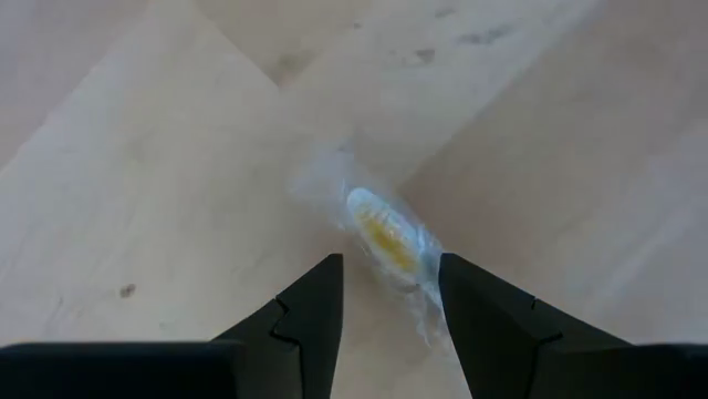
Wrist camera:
Operator: I'm wondering how far the spot at (289, 135) is from the worktop at pixel (134, 200). Answer in a sentence.
Robot: The actual distance between the worktop at pixel (134, 200) and the spot at (289, 135) is close to 5.4 cm.
Operator: Checking: how far is the spot at (289, 135) from my camera right now? Answer in a sentence.
Robot: The z-distance from the camera to the spot at (289, 135) is 10.9 cm.
Operator: camera to the worktop at pixel (134, 200) distance pls
Answer in a sentence.
Robot: In camera coordinates, the worktop at pixel (134, 200) has a depth of 11.3 cm.
Operator: Is the spot at (383, 183) at a shallower depth than the spot at (483, 292)? Return a boolean.
Robot: false
Operator: I want to know how far the spot at (483, 292) is from the spot at (253, 78). Answer in a sentence.
Robot: As the crow flies, the spot at (483, 292) to the spot at (253, 78) is 8.7 cm.
Operator: How much distance separates the camera from the spot at (96, 236)? Tell me briefly.
Robot: The depth at the spot at (96, 236) is 11.5 cm.
